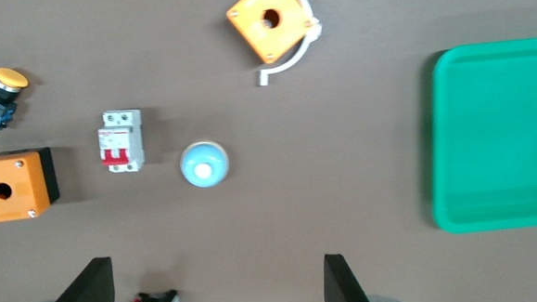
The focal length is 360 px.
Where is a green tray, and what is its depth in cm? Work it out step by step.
Pixel: (484, 186)
Edges: (485, 44), (485, 229)
Span in pixels = 229 - 44 = 185 px
Physical span ≈ 25.9 cm
Depth = focal length * physical span / span in pixels = 360 * 25.9 / 185 = 50.4 cm
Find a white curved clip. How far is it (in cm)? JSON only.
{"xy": [297, 58], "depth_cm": 46.6}
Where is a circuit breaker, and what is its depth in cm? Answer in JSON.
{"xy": [120, 137], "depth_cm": 43.0}
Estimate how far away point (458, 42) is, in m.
0.49
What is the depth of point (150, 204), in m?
0.52
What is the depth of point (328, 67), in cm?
48.7
